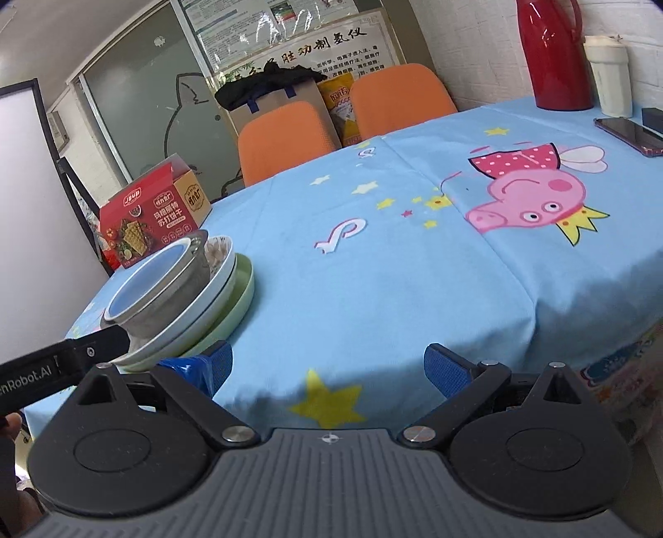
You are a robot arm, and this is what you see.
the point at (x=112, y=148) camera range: 57.2 inches
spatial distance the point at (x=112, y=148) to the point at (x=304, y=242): 74.1 inches
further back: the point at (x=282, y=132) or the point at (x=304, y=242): the point at (x=282, y=132)
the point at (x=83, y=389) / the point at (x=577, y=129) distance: 22.3 inches
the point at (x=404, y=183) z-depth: 14.5 inches
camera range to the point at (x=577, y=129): 12.6 inches
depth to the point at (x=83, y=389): 2.4 inches
